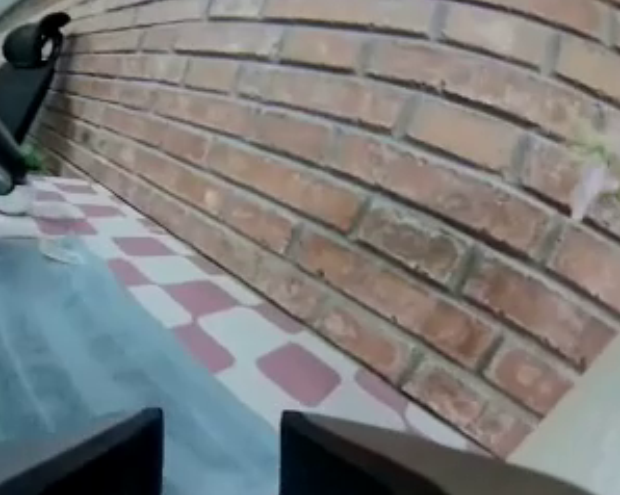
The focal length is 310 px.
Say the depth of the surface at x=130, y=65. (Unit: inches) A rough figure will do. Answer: 21
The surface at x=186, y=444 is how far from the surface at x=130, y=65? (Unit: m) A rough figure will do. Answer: 0.70
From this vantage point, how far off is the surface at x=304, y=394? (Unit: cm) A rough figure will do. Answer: 26
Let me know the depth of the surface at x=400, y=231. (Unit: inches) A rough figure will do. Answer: 13
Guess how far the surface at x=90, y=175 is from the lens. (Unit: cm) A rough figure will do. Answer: 60
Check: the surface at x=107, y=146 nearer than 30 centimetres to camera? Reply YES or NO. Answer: NO
